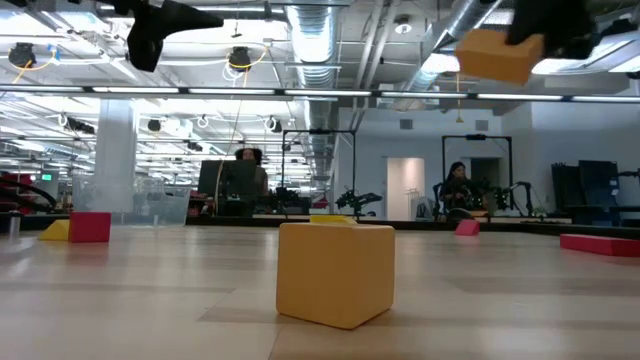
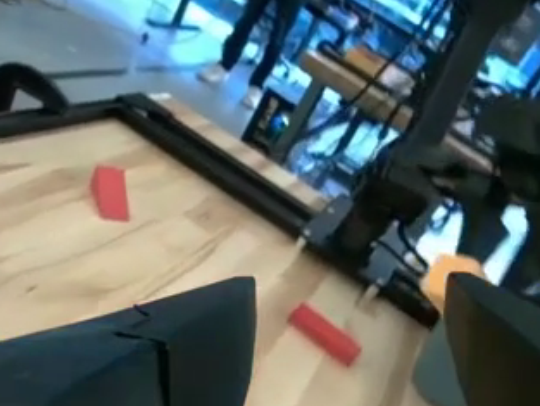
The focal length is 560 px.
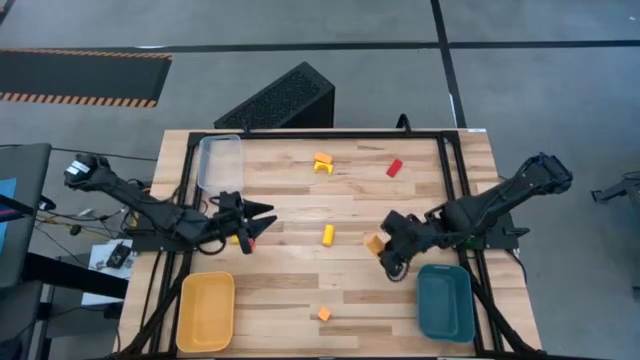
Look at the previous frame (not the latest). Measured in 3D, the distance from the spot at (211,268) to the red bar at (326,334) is 0.14 m.
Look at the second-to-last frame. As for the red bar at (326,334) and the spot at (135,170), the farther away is the spot at (135,170).
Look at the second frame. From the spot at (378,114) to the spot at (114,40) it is 2.55 m.
